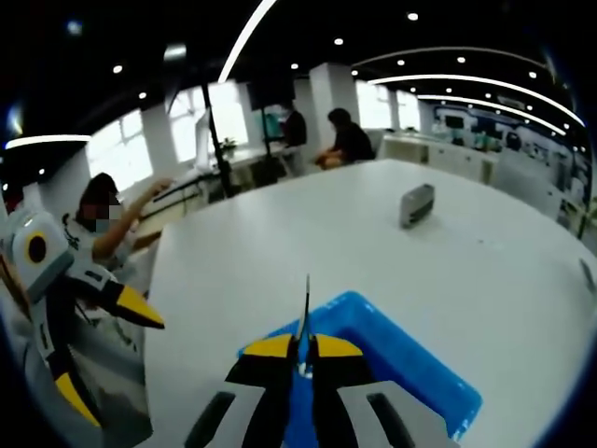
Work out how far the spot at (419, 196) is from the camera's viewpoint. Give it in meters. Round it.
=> 0.33
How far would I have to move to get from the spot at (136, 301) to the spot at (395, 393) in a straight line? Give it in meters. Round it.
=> 0.18
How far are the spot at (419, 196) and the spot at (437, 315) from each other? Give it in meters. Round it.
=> 0.24
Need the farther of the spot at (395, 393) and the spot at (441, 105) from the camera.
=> spot at (441, 105)
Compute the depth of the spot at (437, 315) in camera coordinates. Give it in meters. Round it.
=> 0.19
